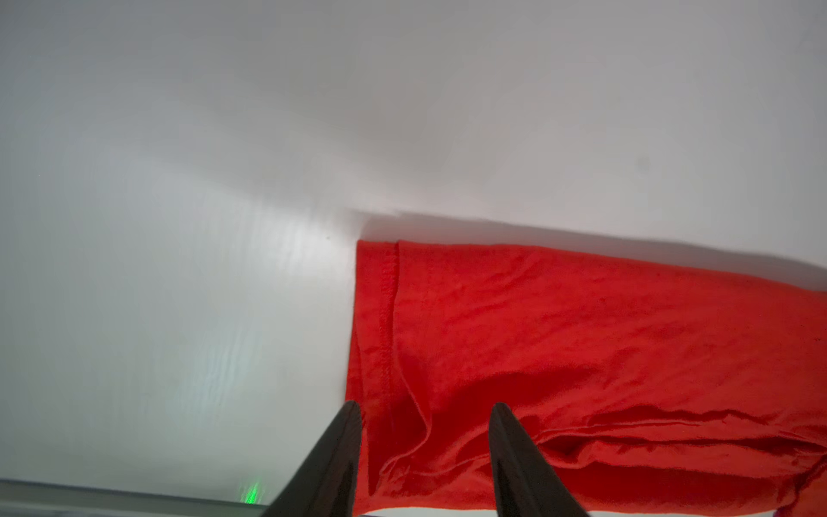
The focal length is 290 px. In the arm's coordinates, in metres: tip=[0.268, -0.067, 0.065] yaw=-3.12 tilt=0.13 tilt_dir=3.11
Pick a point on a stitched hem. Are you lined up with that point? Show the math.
Stitched hem: pixel (384, 313)
Where the gripper would land: (400, 309)
Offset right in the image ~ -0.008 m
Offset up in the image ~ -0.002 m
Image right, in the arm's axes = (cos(yaw), sin(yaw)) = (cos(-3.12), sin(-3.12)) = (-1.000, -0.022)
Image up, in the arm's axes = (-sin(yaw), cos(yaw)) = (0.022, -1.000)
Move = offset right * image right + offset up * image up = -0.008 * (-1.000, -0.022) + (-0.002) * (0.022, -1.000) = (0.008, 0.002) m
New position = tip + move = (0.268, -0.067) + (0.008, 0.002) = (0.276, -0.065) m
Length of the move = sqrt(0.008**2 + 0.002**2) = 0.008 m
Lined up (within 0.02 m)? 0.008 < 0.02, so yes
